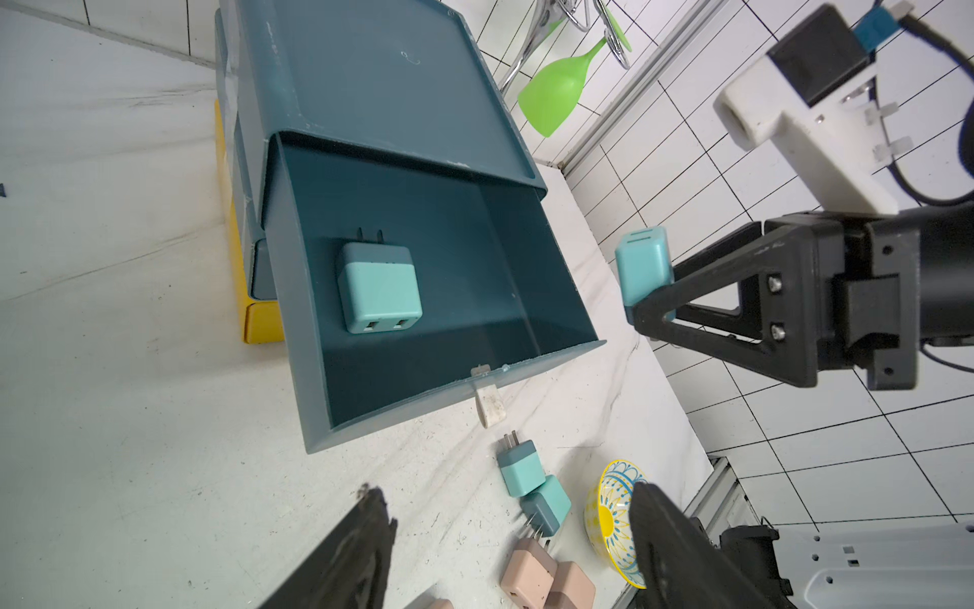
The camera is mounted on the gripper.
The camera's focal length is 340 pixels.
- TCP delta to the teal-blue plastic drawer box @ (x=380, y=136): left 6.3 cm, up 8.1 cm, forward 13.7 cm
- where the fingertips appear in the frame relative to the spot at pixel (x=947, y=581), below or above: above
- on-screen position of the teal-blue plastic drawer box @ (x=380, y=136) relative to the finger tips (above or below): above
